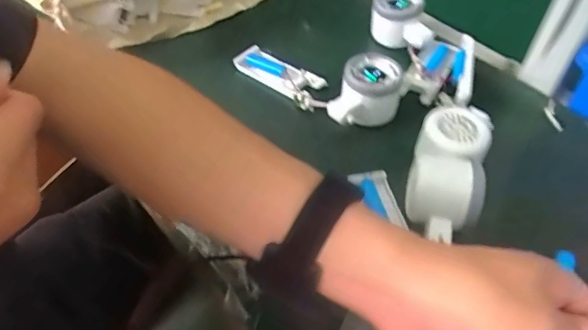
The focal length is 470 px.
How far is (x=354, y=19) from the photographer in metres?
0.660

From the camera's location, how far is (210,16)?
24.98 inches

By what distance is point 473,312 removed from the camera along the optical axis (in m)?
0.223

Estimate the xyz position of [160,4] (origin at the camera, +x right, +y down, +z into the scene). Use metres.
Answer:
(-0.195, -0.234, 0.679)

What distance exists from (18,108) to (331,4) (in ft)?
1.789

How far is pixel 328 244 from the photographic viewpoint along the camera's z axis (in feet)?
0.801

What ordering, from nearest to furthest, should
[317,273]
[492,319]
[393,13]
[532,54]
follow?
[492,319]
[317,273]
[532,54]
[393,13]

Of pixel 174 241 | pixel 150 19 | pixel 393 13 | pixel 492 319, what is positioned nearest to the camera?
pixel 492 319

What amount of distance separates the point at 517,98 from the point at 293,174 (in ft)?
1.133

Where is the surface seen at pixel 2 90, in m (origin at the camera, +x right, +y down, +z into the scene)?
(-0.138, -0.036, 0.222)

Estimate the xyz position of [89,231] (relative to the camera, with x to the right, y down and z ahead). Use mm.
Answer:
(-261, 85, 597)

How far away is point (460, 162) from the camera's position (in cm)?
39.4

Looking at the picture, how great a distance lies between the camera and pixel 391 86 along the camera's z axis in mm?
465

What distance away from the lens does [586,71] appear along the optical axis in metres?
0.465

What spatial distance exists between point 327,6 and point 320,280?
21.18 inches

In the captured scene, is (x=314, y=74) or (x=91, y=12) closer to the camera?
(x=314, y=74)

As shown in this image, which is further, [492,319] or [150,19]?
[150,19]

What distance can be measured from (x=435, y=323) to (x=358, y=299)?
0.131 feet

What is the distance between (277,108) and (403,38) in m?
0.191

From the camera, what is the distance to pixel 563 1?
0.393m

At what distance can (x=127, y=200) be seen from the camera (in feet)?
2.211

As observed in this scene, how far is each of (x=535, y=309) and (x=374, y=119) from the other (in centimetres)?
29.5
